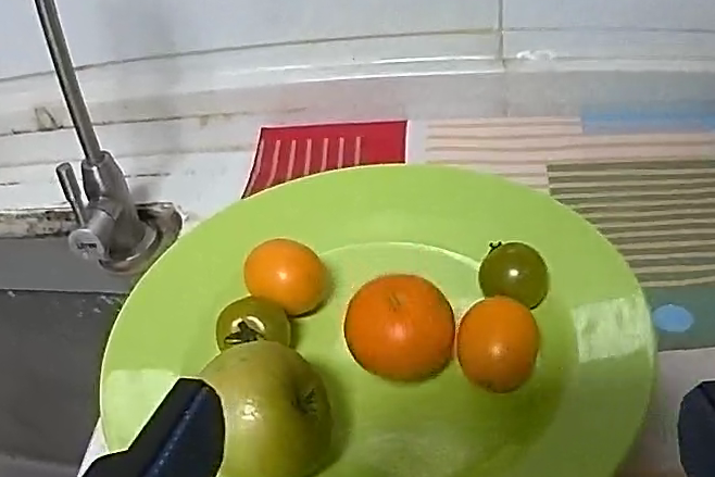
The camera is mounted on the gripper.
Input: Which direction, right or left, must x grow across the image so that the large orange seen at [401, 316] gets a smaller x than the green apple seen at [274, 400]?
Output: left
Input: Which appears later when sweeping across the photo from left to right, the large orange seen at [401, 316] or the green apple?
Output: the large orange
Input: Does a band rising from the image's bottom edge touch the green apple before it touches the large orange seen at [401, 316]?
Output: yes
